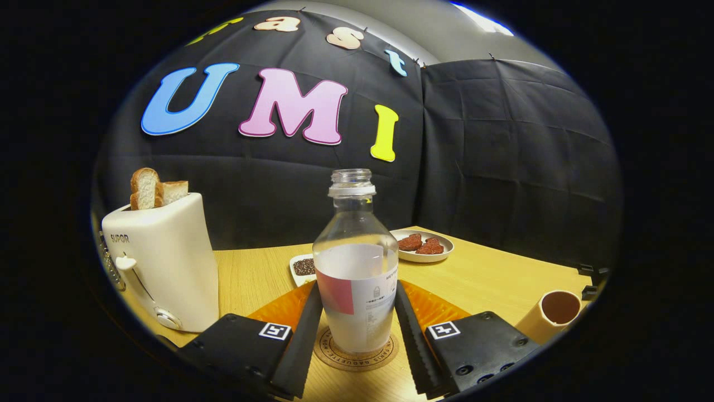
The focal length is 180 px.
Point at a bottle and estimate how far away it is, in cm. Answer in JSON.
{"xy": [356, 268], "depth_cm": 10.2}
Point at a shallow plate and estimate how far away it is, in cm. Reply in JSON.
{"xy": [424, 257], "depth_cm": 38.4}
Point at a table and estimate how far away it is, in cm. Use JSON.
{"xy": [491, 273], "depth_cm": 32.9}
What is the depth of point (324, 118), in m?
0.56
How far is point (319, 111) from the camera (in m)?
0.54
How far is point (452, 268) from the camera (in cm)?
37.0
